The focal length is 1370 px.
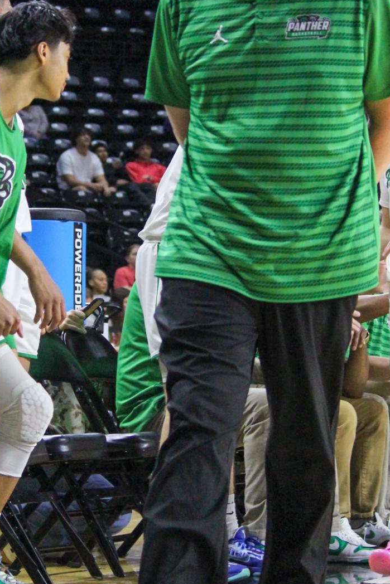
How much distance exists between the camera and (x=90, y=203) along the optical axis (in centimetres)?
1280

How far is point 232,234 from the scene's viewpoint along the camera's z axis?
2.83 meters

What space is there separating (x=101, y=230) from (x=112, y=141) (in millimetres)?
2414

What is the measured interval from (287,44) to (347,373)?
2.79 metres

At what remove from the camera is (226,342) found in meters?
2.80

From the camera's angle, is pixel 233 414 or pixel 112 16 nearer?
pixel 233 414

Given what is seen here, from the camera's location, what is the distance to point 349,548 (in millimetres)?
5165

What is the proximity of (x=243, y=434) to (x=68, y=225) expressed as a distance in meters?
1.42

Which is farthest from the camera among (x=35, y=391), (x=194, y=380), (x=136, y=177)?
(x=136, y=177)

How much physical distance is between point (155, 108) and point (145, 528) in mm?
13387

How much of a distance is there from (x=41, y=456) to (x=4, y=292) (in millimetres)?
551

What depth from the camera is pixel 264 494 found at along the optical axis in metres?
4.96

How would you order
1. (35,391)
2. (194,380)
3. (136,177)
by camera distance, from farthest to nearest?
(136,177), (35,391), (194,380)

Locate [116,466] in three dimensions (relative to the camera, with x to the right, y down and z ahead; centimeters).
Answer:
(-29, 66, 518)

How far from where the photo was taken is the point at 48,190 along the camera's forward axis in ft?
41.6

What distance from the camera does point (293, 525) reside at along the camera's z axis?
292cm

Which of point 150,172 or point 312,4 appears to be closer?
point 312,4

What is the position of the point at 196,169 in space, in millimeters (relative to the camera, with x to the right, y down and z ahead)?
(2, -264, 2932)

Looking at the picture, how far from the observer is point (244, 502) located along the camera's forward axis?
17.6 ft

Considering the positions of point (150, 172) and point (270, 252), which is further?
point (150, 172)

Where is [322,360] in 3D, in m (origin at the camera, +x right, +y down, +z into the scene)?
(0.27, 0.15, 2.94)

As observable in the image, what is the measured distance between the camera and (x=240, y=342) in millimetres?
2826

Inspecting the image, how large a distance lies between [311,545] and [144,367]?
234 cm
